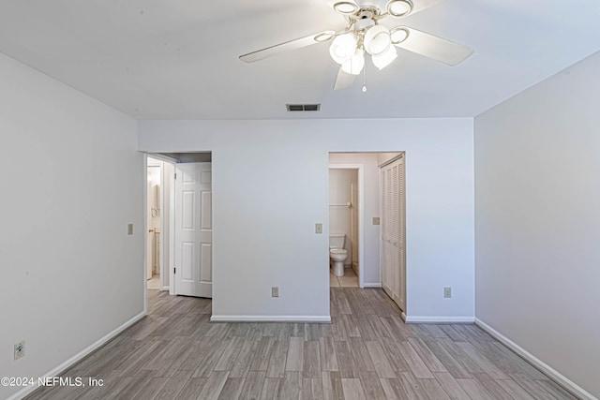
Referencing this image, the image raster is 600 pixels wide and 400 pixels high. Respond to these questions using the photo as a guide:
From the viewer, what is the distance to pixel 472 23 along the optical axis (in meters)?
1.57

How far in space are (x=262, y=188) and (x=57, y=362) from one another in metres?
2.32

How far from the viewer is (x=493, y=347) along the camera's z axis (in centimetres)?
271

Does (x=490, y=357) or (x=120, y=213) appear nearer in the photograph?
(x=490, y=357)

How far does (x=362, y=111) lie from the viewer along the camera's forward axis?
10.1 ft

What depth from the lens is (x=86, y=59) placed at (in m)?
1.96

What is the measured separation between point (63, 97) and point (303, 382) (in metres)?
3.02

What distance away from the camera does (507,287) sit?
270 centimetres

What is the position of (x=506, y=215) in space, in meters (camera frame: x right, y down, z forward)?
(1.99, 0.15, 2.71)

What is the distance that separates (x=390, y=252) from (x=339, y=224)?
6.65ft

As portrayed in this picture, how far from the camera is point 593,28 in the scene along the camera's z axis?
5.30 feet

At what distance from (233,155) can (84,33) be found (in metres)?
1.79

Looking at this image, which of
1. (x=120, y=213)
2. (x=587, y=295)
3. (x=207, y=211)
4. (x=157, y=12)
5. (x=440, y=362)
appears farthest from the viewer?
(x=207, y=211)

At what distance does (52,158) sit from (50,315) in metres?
1.23

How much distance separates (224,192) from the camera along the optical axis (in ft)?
10.9

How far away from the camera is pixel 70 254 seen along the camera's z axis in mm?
2418

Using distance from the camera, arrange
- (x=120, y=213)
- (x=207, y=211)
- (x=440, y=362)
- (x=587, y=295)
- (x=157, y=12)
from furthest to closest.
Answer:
(x=207, y=211)
(x=120, y=213)
(x=440, y=362)
(x=587, y=295)
(x=157, y=12)

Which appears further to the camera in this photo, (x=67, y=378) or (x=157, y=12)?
(x=67, y=378)

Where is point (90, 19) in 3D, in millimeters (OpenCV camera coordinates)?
(-1136, -981, 1531)

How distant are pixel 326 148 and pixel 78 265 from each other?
8.81 ft

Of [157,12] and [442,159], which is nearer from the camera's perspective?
[157,12]

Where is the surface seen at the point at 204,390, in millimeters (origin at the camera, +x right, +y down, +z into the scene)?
(-704, 1407, 2088)

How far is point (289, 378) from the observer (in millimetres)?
2217
